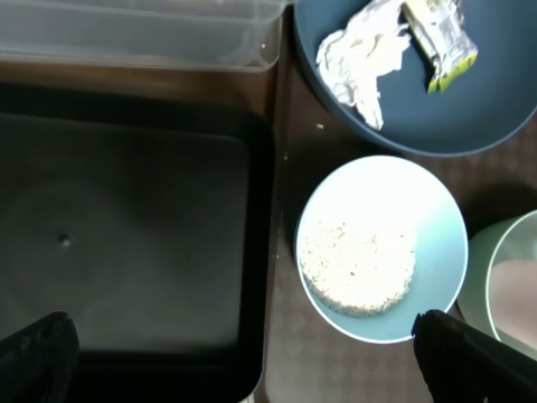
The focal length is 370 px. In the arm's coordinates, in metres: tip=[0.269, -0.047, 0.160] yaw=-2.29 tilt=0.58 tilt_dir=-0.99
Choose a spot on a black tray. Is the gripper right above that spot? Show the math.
Black tray: pixel (77, 200)
Spot straight below the gripper: (200, 271)
Gap right in the image: about -0.085 m
Gap up in the image: about 0.048 m
Image right, in the arm's axes = (cos(yaw), sin(yaw)) = (cos(-2.29), sin(-2.29)) = (-0.659, -0.752)
Image up, in the arm's axes = (-sin(yaw), cos(yaw)) = (0.752, -0.659)
Move = gap right * image right + gap up * image up = -0.085 * (-0.659, -0.752) + 0.048 * (0.752, -0.659) = (0.092, 0.032) m
Goal = tip + move = (0.269, -0.047) + (0.092, 0.032) = (0.361, -0.015) m
Length of the move = sqrt(0.092^2 + 0.032^2) = 0.097 m
Lined up (within 0.02 m)? 0.097 >= 0.02, so no
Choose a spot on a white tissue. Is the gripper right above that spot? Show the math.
White tissue: pixel (360, 50)
Spot straight below the gripper: (200, 271)
Gap right in the image: about 0.110 m
Gap up in the image: about 0.160 m
Image right, in the arm's axes = (cos(yaw), sin(yaw)) = (cos(-2.29), sin(-2.29)) = (-0.659, -0.752)
Image up, in the arm's axes = (-sin(yaw), cos(yaw)) = (0.752, -0.659)
Move = gap right * image right + gap up * image up = 0.110 * (-0.659, -0.752) + 0.160 * (0.752, -0.659) = (0.048, -0.188) m
Goal = tip + move = (0.269, -0.047) + (0.048, -0.188) = (0.317, -0.235) m
Length of the move = sqrt(0.048^2 + (-0.188)^2) = 0.194 m
Lined up (within 0.02 m)? 0.194 >= 0.02, so no
